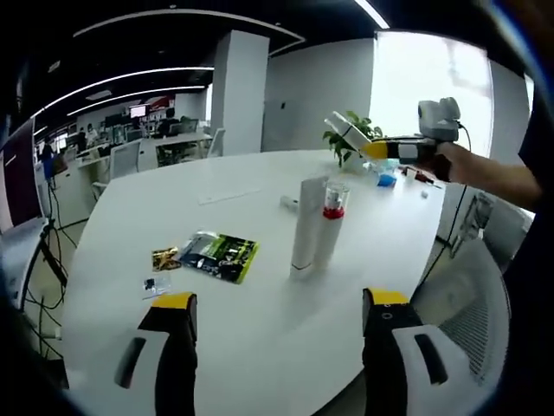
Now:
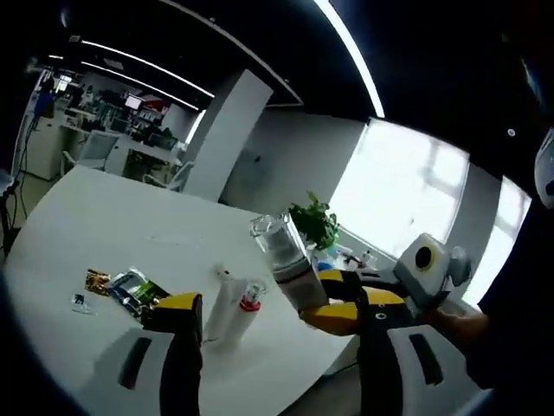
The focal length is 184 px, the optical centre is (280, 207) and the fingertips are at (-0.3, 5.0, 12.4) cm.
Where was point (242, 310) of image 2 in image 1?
[328, 219]
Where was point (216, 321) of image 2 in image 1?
[303, 245]
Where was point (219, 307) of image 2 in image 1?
[302, 228]
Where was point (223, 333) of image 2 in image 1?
[313, 254]
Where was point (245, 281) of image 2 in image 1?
[322, 184]
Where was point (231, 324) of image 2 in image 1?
[320, 239]
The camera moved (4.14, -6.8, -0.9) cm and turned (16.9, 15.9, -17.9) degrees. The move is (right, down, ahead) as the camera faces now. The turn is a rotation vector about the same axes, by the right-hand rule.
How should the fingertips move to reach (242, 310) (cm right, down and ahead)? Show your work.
Same point in image 1: (328, 219)
Lens distortion: too large to triangulate
Depth ≈ 27.6 cm
Right of the camera ≈ -6.5 cm
Down from the camera ≈ 17.8 cm
Offset = (right, down, depth) − fingertips = (-6.5, 17.8, 27.6) − (-0.3, 5.0, 12.4) = (-6.2, 12.8, 15.2) cm
Between the fingers? no
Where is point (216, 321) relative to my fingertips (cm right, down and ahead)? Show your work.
Same point in image 1: (303, 245)
Lens distortion: too large to triangulate
Depth ≈ 25.0 cm
Right of the camera ≈ -10.6 cm
Down from the camera ≈ 18.9 cm
Offset = (right, down, depth) − fingertips = (-10.6, 18.9, 25.0) − (-0.3, 5.0, 12.4) = (-10.3, 13.9, 12.6) cm
Between the fingers? no
